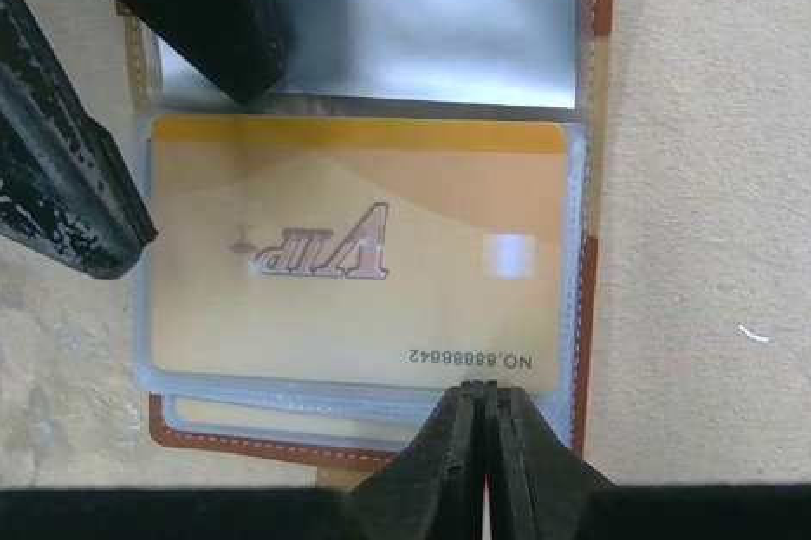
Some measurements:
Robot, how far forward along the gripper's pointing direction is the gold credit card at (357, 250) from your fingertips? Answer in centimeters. 2.7 cm
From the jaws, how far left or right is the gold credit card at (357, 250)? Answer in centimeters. 2.5 cm to the left
